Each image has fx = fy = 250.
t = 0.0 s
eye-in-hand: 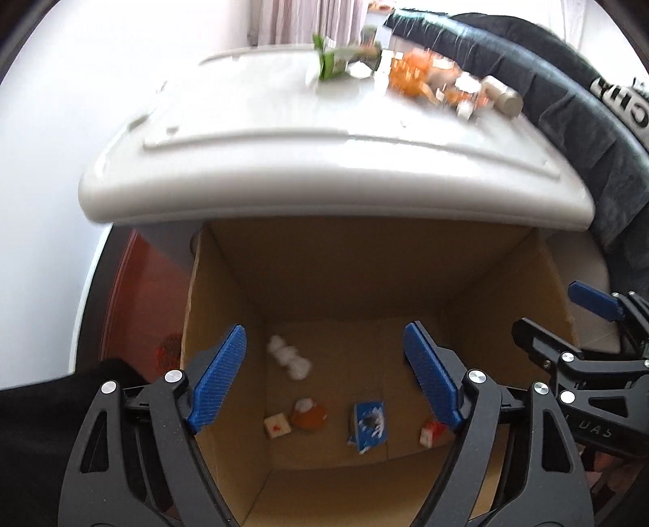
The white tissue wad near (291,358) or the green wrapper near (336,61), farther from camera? The white tissue wad.
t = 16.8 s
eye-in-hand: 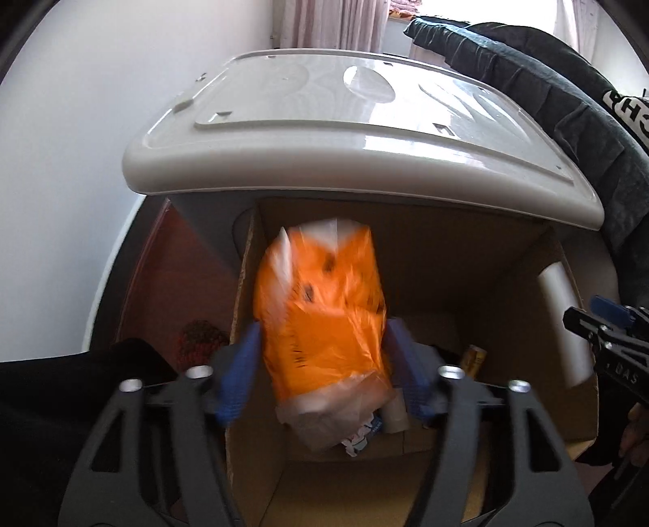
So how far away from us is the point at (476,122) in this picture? 24.2 centimetres.
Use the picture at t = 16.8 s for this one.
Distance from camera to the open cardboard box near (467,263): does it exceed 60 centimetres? No.
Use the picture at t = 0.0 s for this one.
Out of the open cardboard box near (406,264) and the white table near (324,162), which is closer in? The white table.
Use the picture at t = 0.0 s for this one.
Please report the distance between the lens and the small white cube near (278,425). 32.6 centimetres.
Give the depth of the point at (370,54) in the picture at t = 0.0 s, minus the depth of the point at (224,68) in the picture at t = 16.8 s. -4.4 centimetres.
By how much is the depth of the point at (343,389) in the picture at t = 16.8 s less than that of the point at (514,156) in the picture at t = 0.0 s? 11.7 centimetres.
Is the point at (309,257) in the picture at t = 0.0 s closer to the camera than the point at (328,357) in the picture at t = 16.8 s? No.
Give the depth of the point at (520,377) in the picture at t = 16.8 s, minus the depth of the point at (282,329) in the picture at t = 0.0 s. -16.8 centimetres.
